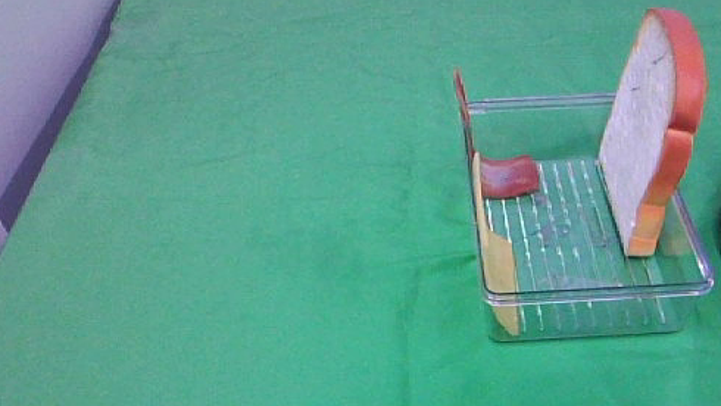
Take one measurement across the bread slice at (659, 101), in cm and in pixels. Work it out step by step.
Physical span ≈ 13.9 cm
Opposite edges: (619, 233), (686, 17)
Span in the image = sqrt((686 - 619)^2 + (233 - 17)^2) = 226 px
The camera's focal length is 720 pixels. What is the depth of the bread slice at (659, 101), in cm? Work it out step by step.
Distance = focal length * physical span / span in the image = 720 * 13.9 / 226 = 44.3 cm
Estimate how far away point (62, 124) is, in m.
0.590
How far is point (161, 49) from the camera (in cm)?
65.6
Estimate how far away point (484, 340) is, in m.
0.446
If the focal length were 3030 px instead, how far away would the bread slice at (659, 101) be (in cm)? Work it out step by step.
Distance = focal length * physical span / span in the image = 3030 * 13.9 / 226 = 186.4 cm
